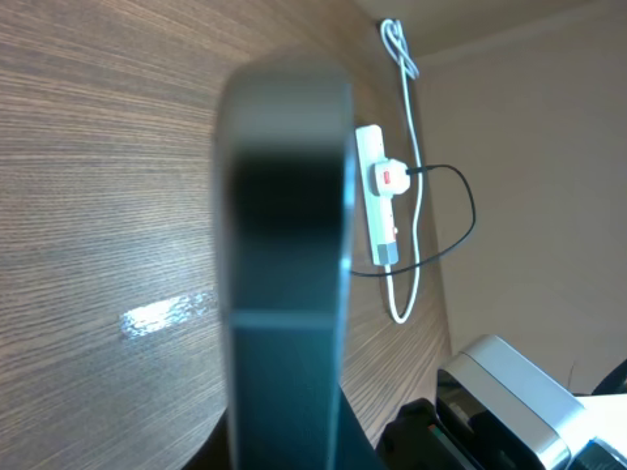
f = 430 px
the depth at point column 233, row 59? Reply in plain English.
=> Looking through the camera, point column 233, row 59 is about 0.377 metres away.
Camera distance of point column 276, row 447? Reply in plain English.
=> Measured from the camera, point column 276, row 447 is 0.061 metres away.
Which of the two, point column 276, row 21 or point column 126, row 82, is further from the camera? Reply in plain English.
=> When point column 276, row 21 and point column 126, row 82 are compared by camera distance, the farther is point column 276, row 21.
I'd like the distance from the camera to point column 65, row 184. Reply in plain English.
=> The photo places point column 65, row 184 at a depth of 0.229 metres.
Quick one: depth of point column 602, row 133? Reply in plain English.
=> The distance between the lens and point column 602, row 133 is 0.799 metres.
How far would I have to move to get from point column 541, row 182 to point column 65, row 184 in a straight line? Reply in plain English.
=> Taking depth into account, point column 541, row 182 and point column 65, row 184 are 0.856 metres apart.
